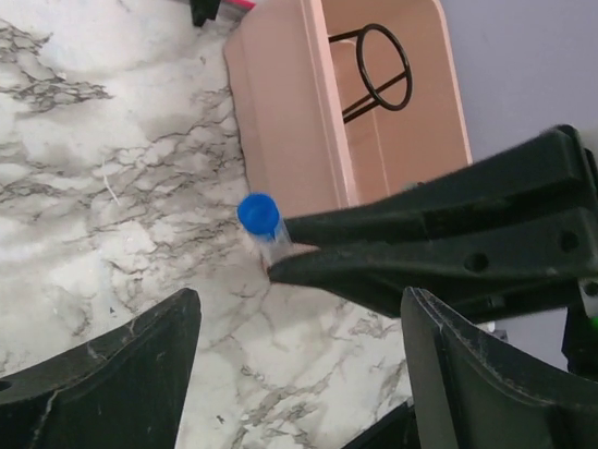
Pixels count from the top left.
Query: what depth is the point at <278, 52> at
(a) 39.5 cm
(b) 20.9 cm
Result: a
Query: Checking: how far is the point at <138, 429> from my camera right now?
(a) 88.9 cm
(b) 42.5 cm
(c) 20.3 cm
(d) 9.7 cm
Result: d
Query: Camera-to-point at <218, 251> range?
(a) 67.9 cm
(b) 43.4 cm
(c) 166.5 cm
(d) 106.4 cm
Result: b
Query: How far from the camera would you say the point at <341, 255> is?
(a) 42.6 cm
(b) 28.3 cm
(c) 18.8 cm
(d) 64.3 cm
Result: c
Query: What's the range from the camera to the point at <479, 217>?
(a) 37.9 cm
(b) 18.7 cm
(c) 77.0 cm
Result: b
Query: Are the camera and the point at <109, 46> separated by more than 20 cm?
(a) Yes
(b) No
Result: a
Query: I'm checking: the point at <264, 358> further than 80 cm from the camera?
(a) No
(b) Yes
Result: a
